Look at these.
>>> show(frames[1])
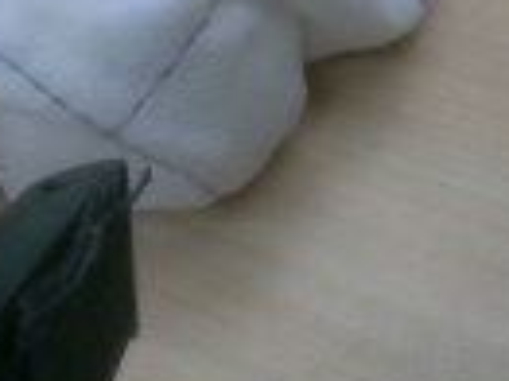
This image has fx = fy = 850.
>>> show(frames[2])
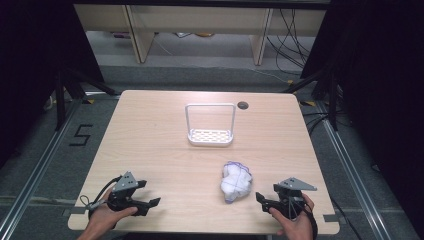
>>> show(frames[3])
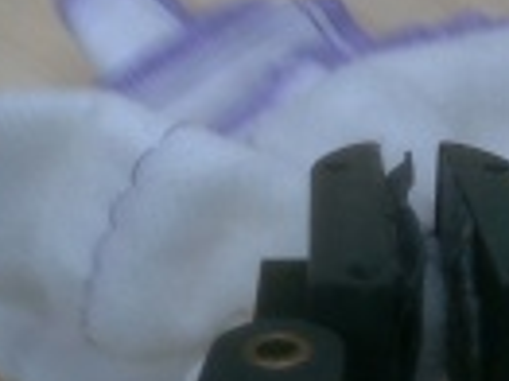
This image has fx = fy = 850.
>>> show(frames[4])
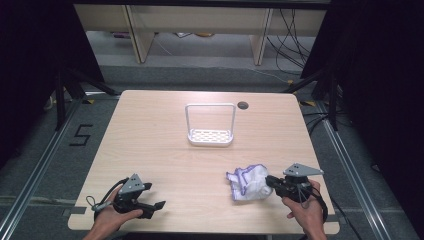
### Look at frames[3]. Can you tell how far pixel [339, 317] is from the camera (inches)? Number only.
3.0

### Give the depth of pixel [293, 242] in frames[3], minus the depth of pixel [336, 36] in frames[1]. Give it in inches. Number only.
-1.0

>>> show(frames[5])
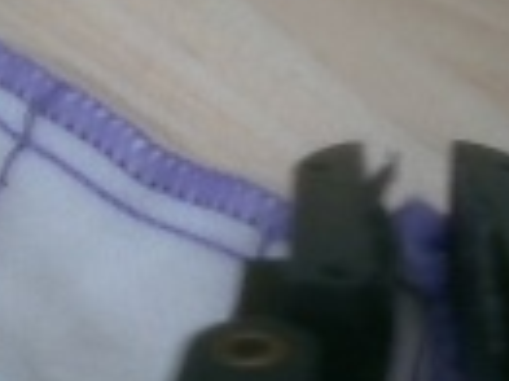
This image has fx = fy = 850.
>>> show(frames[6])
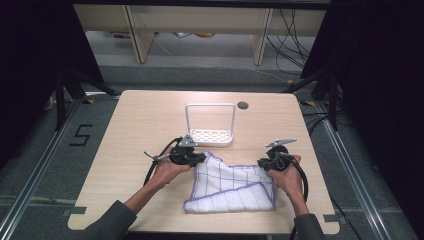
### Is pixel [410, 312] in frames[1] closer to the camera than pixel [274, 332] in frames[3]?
no

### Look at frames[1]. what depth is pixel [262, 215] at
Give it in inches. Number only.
6.2

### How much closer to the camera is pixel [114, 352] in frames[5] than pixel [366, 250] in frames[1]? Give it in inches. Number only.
1.5

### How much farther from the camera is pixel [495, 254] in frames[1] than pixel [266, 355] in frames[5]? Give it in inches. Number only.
2.9

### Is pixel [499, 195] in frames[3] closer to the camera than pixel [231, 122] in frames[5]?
yes

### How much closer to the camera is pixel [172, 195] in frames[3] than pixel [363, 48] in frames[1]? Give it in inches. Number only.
1.7

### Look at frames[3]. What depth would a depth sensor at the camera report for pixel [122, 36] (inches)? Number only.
7.9

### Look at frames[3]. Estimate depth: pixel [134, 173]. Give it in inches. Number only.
5.3

